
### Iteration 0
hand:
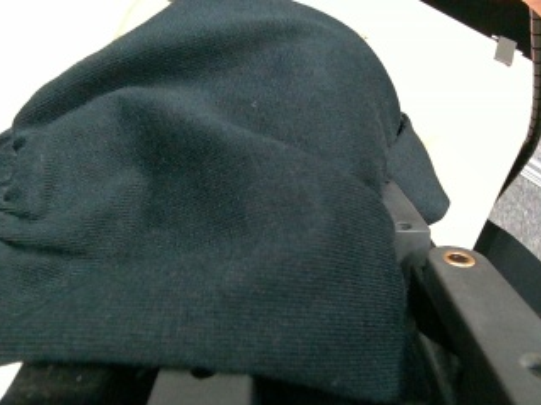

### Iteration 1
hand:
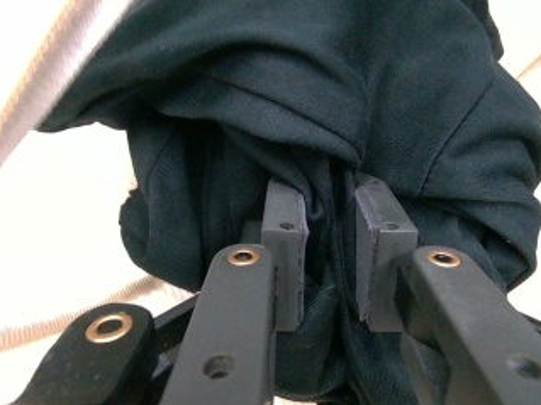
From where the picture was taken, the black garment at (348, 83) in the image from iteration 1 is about 8.4 cm away.
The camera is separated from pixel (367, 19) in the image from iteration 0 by 38.5 cm.
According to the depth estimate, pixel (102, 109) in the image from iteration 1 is 9.5 cm from the camera.
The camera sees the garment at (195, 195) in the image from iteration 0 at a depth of 7.8 cm.
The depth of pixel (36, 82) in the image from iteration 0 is 30.1 cm.
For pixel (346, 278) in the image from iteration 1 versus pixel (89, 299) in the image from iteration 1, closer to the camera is pixel (346, 278) in the image from iteration 1.
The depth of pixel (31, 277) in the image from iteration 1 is 14.6 cm.
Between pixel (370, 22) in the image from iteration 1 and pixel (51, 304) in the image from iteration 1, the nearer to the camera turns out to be pixel (370, 22) in the image from iteration 1.
